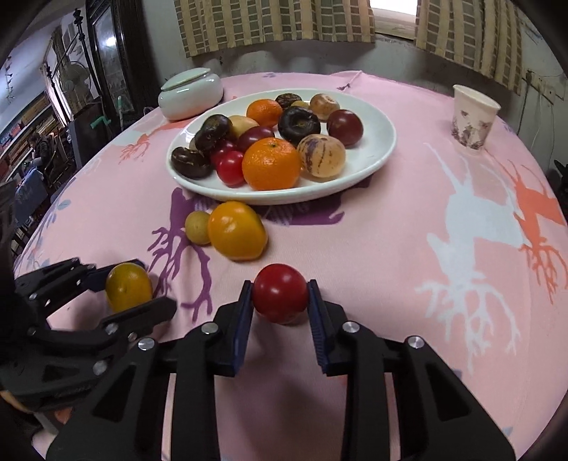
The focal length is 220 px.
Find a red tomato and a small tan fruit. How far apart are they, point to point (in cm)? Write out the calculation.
Red tomato: pixel (279, 293), depth ≈ 10.3 cm
Small tan fruit: pixel (198, 227), depth ≈ 15.1 cm
Gap across the image ≈ 6.8 cm
Depth gap = 15.1 - 10.3 = 4.8 cm
Straight-line distance = √(gap across the image² + depth gap²) = √(6.8² + 4.8²) = 8.3 cm
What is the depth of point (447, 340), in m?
0.10
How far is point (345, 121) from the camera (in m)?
0.20
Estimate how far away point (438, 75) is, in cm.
52.7
